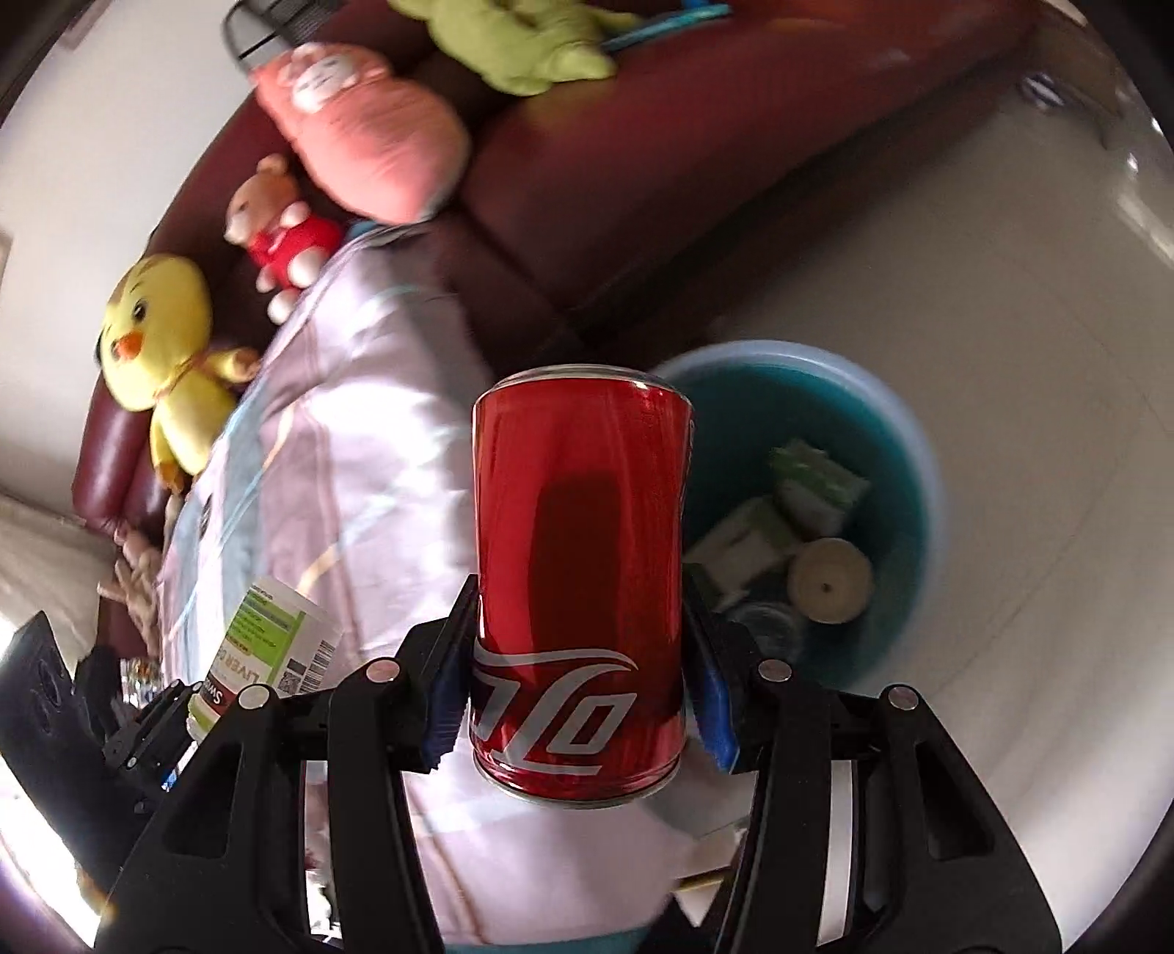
Would you mind estimating how wide the dented red cola can at x=580, y=452 is in centimeters?
4.0
